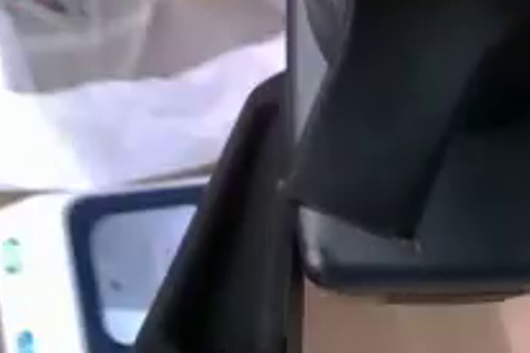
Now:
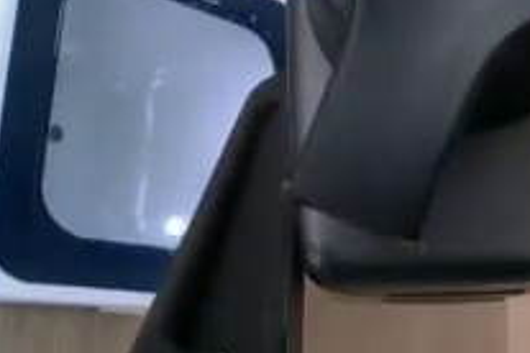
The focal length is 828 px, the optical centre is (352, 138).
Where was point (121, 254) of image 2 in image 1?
hidden
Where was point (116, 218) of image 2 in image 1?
hidden
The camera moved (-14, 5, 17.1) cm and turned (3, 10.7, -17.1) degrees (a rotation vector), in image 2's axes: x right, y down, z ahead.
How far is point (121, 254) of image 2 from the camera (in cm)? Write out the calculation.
Same point in image 1: hidden, so can't triangulate
Depth by eye ≈ 19.4 cm
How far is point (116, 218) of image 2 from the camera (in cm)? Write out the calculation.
Same point in image 1: hidden, so can't triangulate
Depth by eye ≈ 19.4 cm
